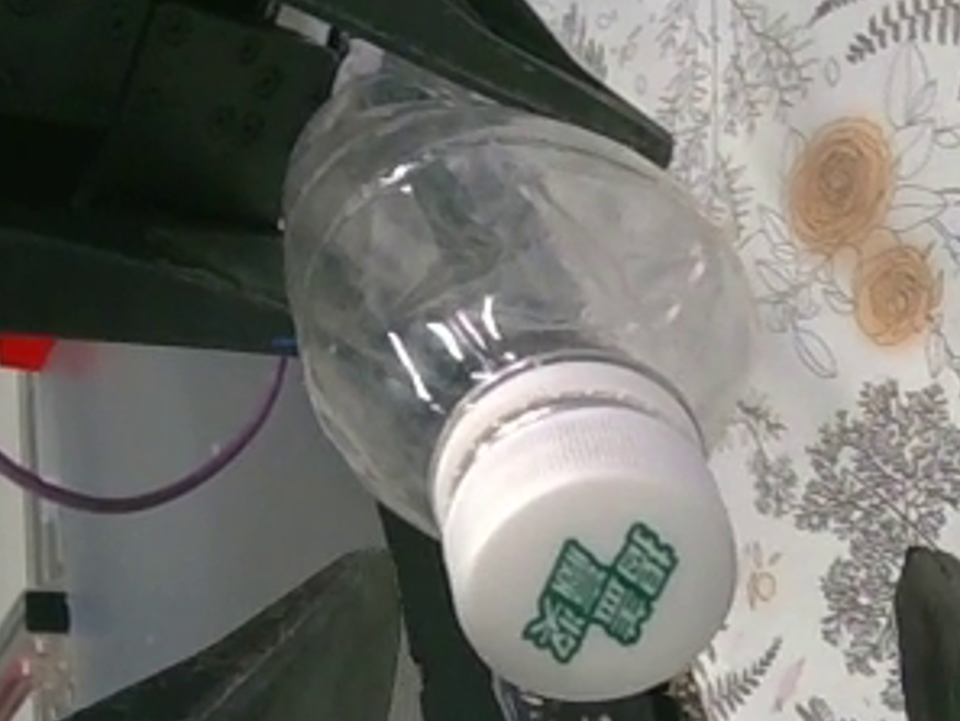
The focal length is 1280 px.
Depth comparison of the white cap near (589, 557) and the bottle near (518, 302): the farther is the bottle.
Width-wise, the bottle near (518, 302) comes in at 6cm.
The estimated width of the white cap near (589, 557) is 3cm.
